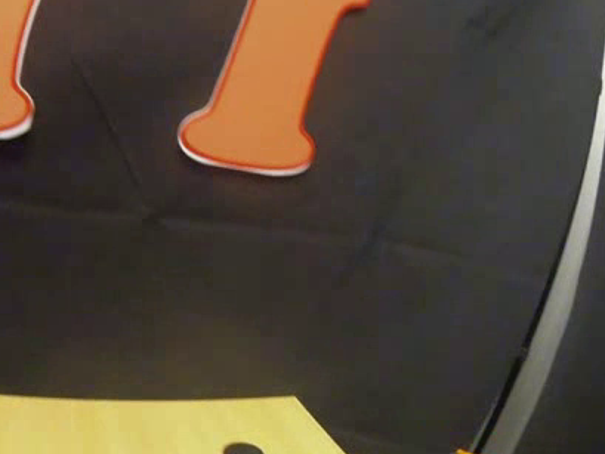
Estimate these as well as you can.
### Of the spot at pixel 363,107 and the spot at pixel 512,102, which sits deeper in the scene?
spot at pixel 512,102

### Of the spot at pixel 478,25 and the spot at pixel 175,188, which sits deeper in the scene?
spot at pixel 478,25

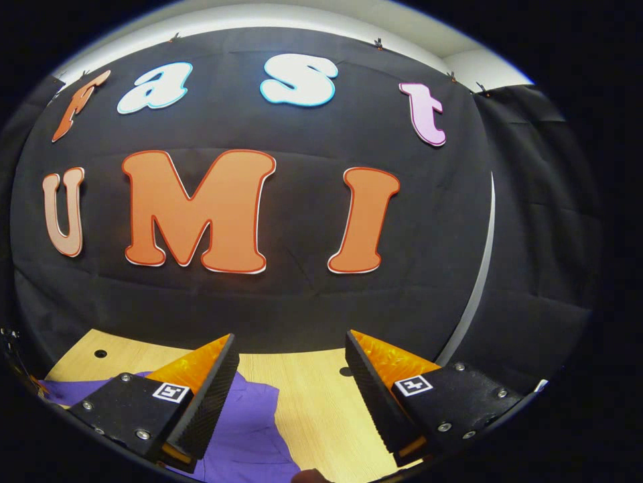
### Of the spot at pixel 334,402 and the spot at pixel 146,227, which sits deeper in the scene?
spot at pixel 334,402

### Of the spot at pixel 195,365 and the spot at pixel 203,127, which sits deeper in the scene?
spot at pixel 203,127

